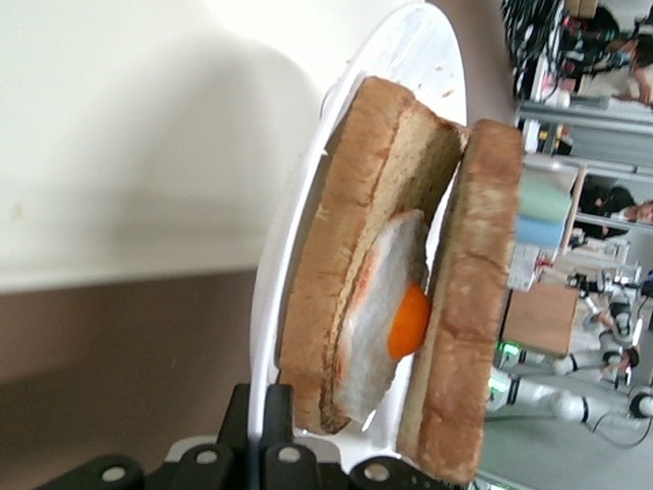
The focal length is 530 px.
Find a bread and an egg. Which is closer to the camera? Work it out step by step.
Bread: pixel (448, 392), depth: about 16.7 cm
Egg: pixel (388, 308), depth: about 19.9 cm
Compare the depths: 16.7 < 19.9
Closer: bread
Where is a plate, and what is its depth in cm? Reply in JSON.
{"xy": [412, 52], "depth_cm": 21.1}
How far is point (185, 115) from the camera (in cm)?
21.5
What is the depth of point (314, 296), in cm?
17.5
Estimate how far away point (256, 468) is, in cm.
13.1
